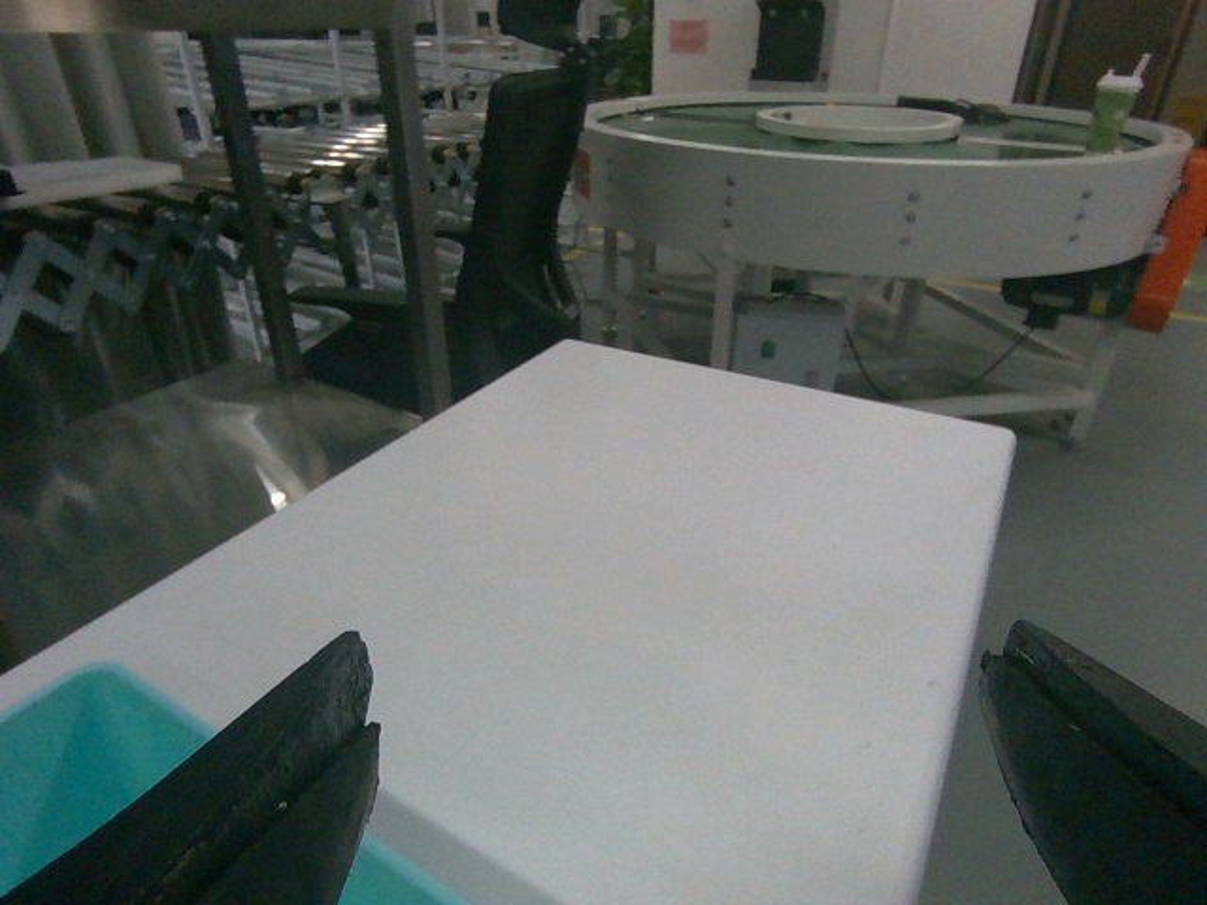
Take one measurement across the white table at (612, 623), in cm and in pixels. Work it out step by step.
Physical size ≈ 55.5 cm
Edge pixels: (93, 623), (977, 623)
Apparent size = 977 − 93 = 884 px
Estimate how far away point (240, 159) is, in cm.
122.4
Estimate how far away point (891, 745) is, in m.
0.399
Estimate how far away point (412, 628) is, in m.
0.476
